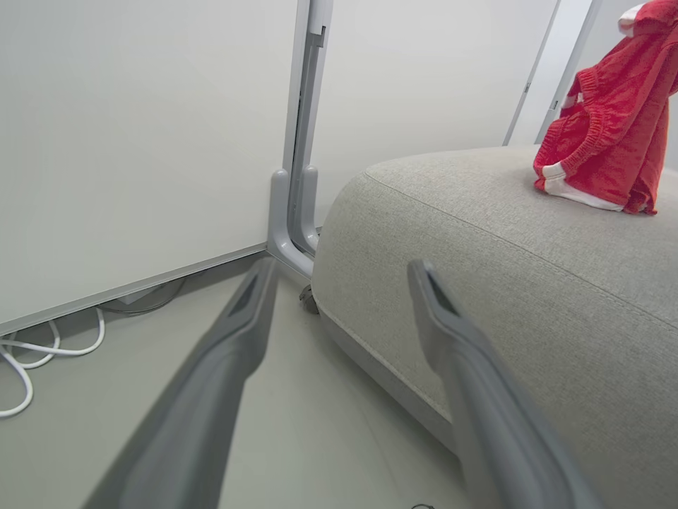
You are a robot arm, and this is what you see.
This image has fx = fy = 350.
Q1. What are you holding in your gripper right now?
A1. Nothing, the gripper's jaws are open and empty.

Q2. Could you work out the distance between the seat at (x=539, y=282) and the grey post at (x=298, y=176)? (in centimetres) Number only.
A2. 53.8

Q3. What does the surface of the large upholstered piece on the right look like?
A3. It has a finely flecked, woven fabric texture with a stitched seam along it.

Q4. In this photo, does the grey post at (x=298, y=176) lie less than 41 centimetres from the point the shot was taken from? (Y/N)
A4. N

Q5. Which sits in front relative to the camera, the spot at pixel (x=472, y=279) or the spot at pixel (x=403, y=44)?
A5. spot at pixel (x=472, y=279)

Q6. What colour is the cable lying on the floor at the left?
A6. The cable on the left is white.

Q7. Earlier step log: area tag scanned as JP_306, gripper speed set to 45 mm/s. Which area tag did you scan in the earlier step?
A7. JP_306

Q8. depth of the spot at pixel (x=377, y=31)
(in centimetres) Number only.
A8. 67.5

